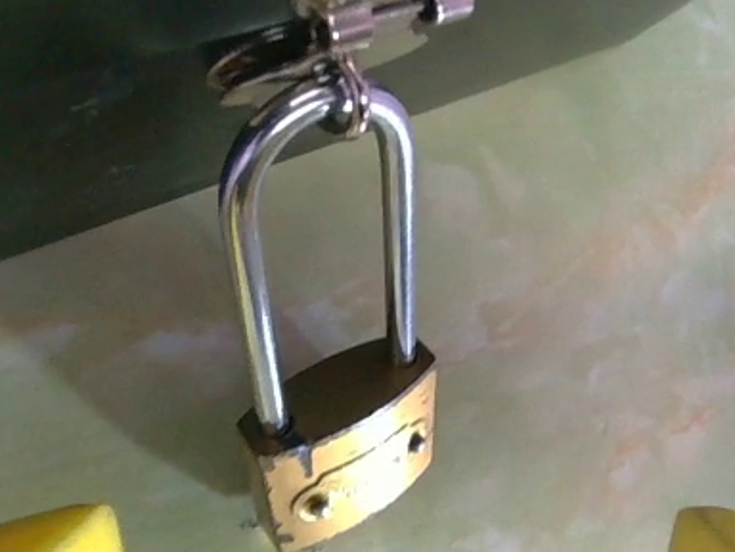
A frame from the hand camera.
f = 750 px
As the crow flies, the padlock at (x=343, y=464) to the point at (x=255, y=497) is 0.6 in.
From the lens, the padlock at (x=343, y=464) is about 4.2 in away.
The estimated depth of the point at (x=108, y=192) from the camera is 4.0 in.
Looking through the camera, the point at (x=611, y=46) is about 6.7 in away.
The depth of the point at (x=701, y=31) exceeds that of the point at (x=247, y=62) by 4.5 in.
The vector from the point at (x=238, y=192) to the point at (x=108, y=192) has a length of 1.3 in.
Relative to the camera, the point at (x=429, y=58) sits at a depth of 4.3 in.
